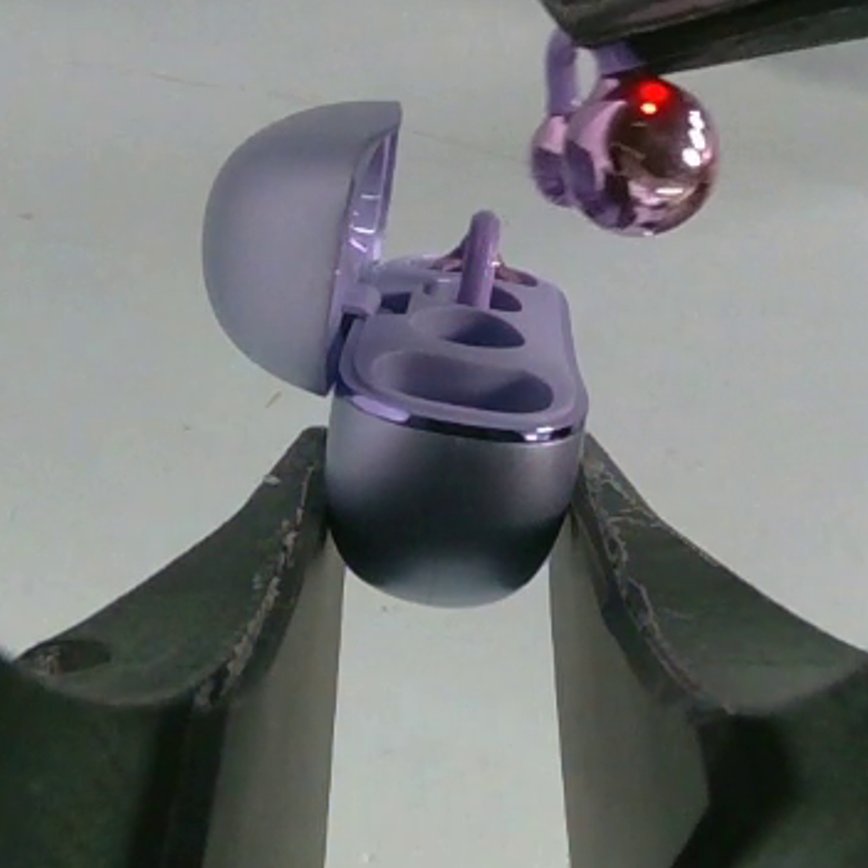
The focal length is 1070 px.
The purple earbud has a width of 2.1 centimetres.
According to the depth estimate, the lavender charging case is 11.4 centimetres from the camera.
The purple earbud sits 12.0 centimetres from the camera.
